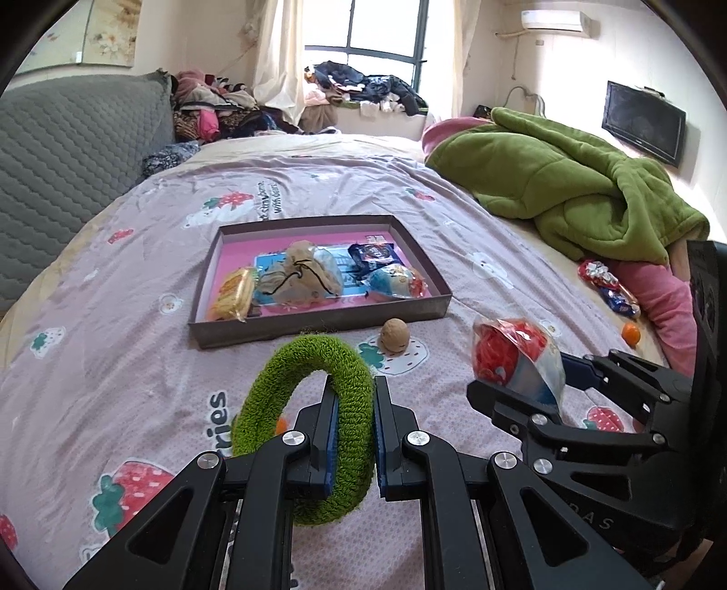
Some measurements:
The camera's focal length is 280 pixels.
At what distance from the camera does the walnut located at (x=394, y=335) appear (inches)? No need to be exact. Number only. 11
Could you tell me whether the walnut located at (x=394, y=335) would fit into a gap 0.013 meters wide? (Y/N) N.
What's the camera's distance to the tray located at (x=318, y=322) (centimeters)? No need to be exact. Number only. 29
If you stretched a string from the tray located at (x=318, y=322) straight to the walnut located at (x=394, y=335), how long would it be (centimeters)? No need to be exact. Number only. 8
